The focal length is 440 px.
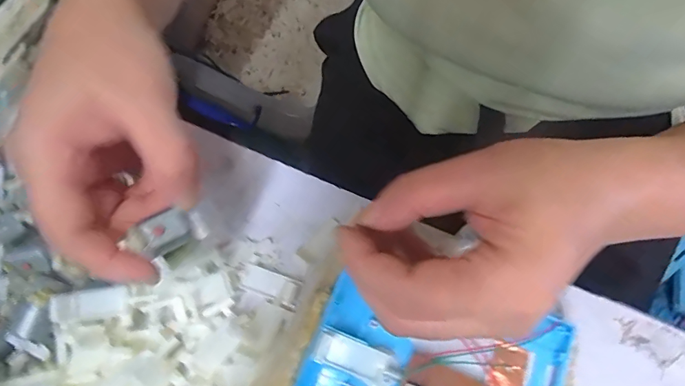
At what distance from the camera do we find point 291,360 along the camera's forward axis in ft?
0.807

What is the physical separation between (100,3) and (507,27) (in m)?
0.204

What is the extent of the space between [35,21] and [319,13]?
72.4cm

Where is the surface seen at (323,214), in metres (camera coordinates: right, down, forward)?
(-0.013, 0.015, 0.313)

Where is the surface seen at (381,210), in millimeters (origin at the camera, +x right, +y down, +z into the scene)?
(17, 8, 190)

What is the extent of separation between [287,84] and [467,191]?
80.7 centimetres

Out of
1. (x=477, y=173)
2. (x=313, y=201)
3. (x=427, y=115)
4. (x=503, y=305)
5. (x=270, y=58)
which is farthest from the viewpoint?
(x=270, y=58)

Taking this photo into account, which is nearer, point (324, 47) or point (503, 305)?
point (503, 305)

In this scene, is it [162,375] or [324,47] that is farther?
[324,47]

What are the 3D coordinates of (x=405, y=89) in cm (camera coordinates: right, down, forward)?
(5.6, -9.2, 38.9)

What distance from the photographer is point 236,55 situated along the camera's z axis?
3.114 feet

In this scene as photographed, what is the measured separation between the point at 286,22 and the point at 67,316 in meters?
0.861

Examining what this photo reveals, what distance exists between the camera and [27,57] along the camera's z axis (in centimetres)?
36.2

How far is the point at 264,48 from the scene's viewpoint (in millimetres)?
962

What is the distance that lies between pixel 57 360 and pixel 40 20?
28.2cm

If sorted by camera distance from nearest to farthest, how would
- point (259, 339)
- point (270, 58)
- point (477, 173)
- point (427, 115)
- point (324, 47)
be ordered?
point (477, 173)
point (259, 339)
point (427, 115)
point (324, 47)
point (270, 58)

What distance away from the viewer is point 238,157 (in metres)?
0.326

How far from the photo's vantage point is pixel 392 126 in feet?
1.516

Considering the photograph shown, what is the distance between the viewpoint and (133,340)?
271mm

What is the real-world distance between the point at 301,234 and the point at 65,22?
18.0 cm

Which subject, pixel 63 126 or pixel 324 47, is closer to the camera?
pixel 63 126

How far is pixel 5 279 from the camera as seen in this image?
284mm

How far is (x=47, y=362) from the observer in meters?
0.263
